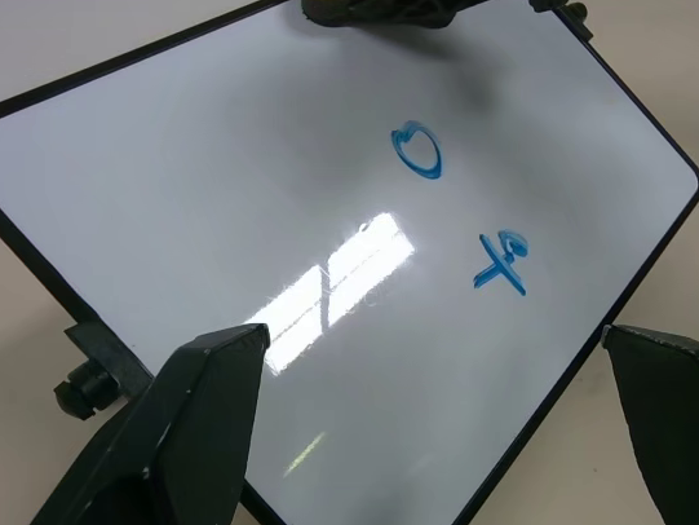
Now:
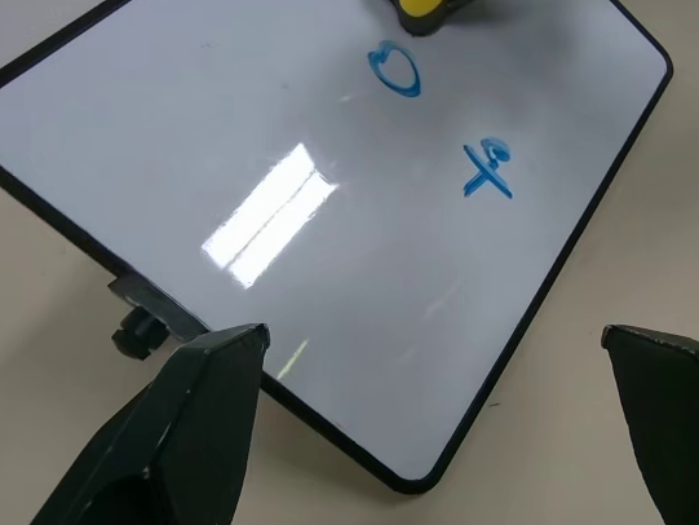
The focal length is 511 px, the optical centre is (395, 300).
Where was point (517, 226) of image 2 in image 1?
[527, 327]
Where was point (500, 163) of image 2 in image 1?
[516, 258]
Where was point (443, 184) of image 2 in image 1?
[454, 271]
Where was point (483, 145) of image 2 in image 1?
[500, 237]
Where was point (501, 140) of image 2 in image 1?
[520, 234]
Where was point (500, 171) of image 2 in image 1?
[515, 266]
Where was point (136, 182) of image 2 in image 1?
[122, 224]
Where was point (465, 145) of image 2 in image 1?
[481, 235]
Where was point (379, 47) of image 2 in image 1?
[403, 126]
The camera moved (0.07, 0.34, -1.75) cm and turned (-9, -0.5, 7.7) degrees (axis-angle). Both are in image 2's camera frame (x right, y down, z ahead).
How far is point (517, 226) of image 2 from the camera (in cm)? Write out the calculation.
Match in image 1: (527, 327)
Lens distortion: small
Without the rotation = (527, 327) rotated by (9, 0.5, -7.7) degrees = (530, 228)
Disparity in x = 530 − 517 = 13 px
Pixels from centre = 530 − 395 = 135 px
Depth = (focal length × move right − pixels from centre × move ahead) ÷ disparity = (511 × 0.07 − 135 × (-1.75)) ÷ 13 = (35.77 − (-236.25)) ÷ 13 = 272.02 ÷ 13 = 20.9 cm
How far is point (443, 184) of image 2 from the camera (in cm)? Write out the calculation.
Match in image 1: (454, 271)
Lens distortion: small
Without the rotation = (454, 271) rotated by (9, 0.5, -7.7) degrees = (450, 181)
Disparity in x = 450 − 443 = 7 px, too small to triangulate
Estimated depth ≈ 20.2 cm
